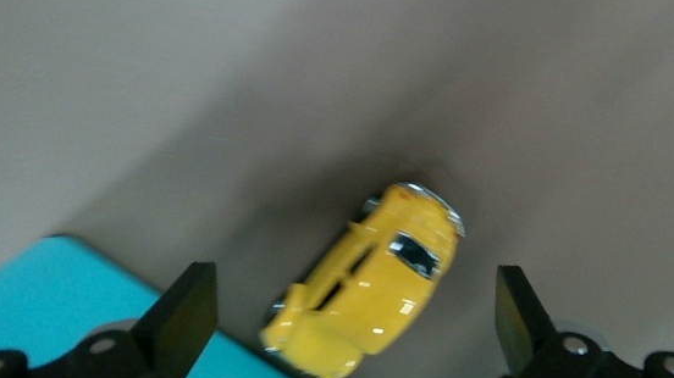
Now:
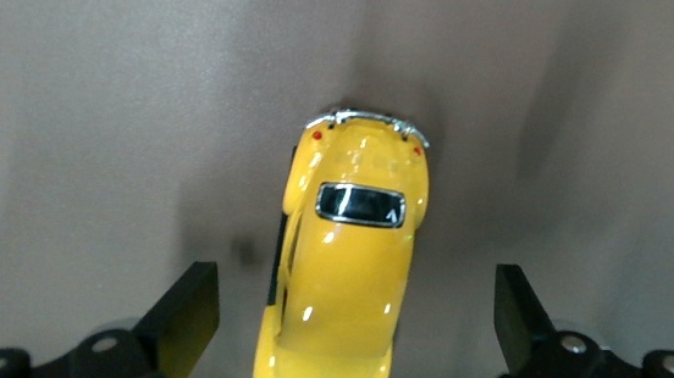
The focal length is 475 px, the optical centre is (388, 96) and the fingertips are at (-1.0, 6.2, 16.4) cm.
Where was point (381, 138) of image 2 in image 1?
[439, 215]
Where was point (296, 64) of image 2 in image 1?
[402, 129]
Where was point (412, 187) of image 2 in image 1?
[445, 257]
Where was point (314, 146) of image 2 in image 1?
[398, 202]
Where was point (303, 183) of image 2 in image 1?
[384, 218]
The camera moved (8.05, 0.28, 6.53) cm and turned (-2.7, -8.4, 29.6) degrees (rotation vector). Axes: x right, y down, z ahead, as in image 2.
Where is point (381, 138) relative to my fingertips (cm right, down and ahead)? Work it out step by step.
Match in image 1: (439, 215)
Lens distortion: small
Without the rotation = (439, 215) rotated by (2.7, 8.4, -29.6) degrees = (556, 137)
Parallax in x = 556 - 381 = 175 px
Pixels from centre = 556 - 388 = 168 px
Depth = (focal length * move right - pixels from centre * move ahead) / parallax = (475 * 8.05 - 168 * 6.53) / 175 = (3823.75 - 1097.04) / 175 = 2726.71 / 175 = 15.6 cm
Right of the camera = (x - centre x) * depth / focal length = (381 - 388) * 15.6 / 475 = -0.2 cm
Down from the camera = (y - centre y) * depth / focal length = (138 - 96) * 15.6 / 475 = 1.4 cm
Offset = (right, down, depth) - fingertips = (-0.2, 1.4, 15.6) - (-1.0, 6.2, 16.4) = (0.8, -4.8, -0.8) cm
Between the fingers? no
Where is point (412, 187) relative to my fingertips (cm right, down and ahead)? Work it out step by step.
Match in image 1: (445, 257)
Lens distortion: small
Without the rotation = (445, 257) rotated by (2.7, 8.4, -29.6) degrees = (583, 171)
Parallax in x = 583 - 412 = 171 px
Pixels from centre = 583 - 388 = 195 px
Depth = (focal length * move right - pixels from centre * move ahead) / parallax = (475 * 8.05 - 195 * 6.53) / 171 = (3823.75 - 1273.35) / 171 = 2550.4 / 171 = 14.9 cm
Right of the camera = (x - centre x) * depth / focal length = (412 - 388) * 14.9 / 475 = 0.8 cm
Down from the camera = (y - centre y) * depth / focal length = (187 - 96) * 14.9 / 475 = 2.9 cm
Offset = (right, down, depth) - fingertips = (0.8, 2.9, 14.9) - (-1.0, 6.2, 16.4) = (1.8, -3.3, -1.5) cm
Between the fingers? no
